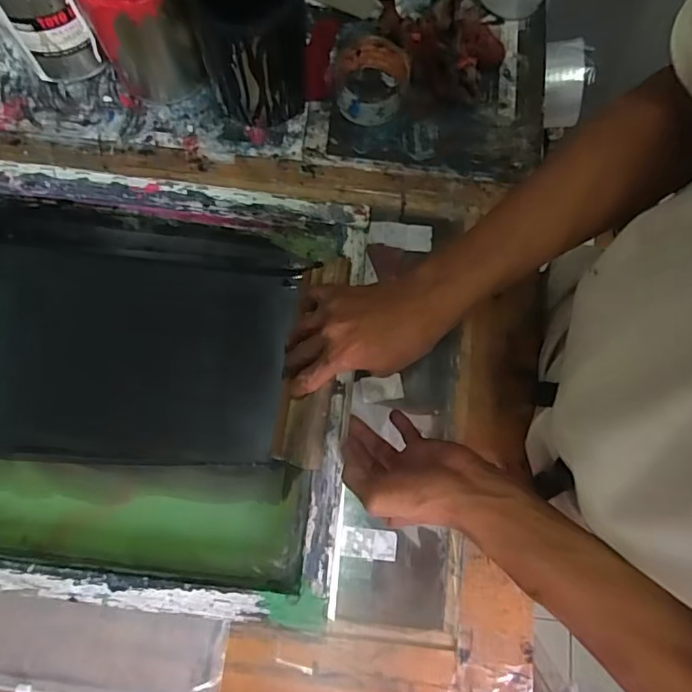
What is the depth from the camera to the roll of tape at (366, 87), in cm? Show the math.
Edge pixels: (370, 34), (370, 128)
Real size parallel to the image plane ≈ 10.7 cm
Apparent size = 128 - 34 = 94 px
Focal length ≈ 520 px
Distance = focal length · real size / apparent size = 520 · 10.7 / 94 = 59.2 cm
